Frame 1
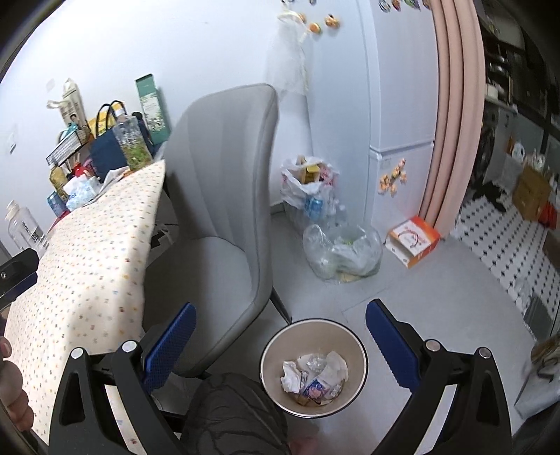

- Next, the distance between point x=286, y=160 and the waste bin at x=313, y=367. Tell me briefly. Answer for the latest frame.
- My estimate is 103.9 centimeters.
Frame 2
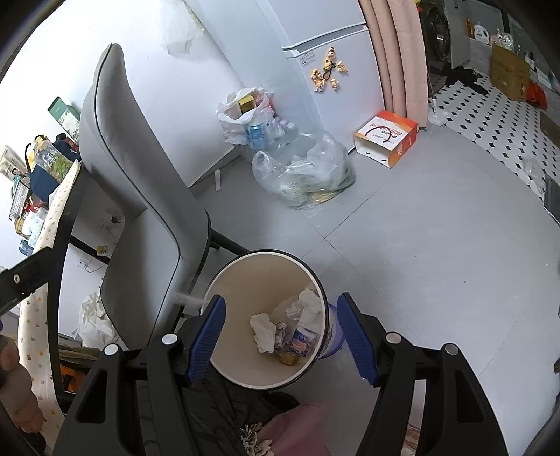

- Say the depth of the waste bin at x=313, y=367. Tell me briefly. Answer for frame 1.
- Around 59.0 centimeters.
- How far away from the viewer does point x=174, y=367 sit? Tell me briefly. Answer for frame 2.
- About 6.4 centimeters.
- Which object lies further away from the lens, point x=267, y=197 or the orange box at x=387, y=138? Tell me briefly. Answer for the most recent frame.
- Point x=267, y=197 is more distant.
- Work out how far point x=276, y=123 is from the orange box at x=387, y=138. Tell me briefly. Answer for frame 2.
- Roughly 48.5 centimeters in a straight line.
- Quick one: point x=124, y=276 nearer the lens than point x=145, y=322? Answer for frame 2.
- No.
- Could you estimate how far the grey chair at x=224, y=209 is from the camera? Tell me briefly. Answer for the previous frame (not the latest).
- Looks like 62.6 centimeters.
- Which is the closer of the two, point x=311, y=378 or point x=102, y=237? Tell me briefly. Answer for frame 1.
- Closer: point x=102, y=237
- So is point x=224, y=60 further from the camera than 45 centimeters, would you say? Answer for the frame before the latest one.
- Yes.
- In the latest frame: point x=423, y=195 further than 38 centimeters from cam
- Yes.
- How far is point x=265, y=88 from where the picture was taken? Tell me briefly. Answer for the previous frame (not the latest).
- Around 35.8 centimeters.
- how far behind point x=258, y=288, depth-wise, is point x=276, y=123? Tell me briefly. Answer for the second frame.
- About 37.4 centimeters further away.
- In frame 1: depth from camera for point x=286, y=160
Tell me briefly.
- The depth is 117.6 centimeters.
